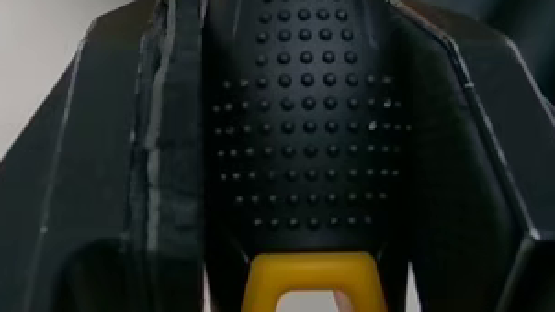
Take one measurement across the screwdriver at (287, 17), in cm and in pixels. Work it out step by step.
Actual size ≈ 2.0 cm
Edges: (206, 19), (388, 15)
Apparent size = √((388 - 206)² + (19 - 15)²) = 182 px
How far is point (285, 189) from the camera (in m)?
0.071
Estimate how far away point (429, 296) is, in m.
0.071
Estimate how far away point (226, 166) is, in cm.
7.3
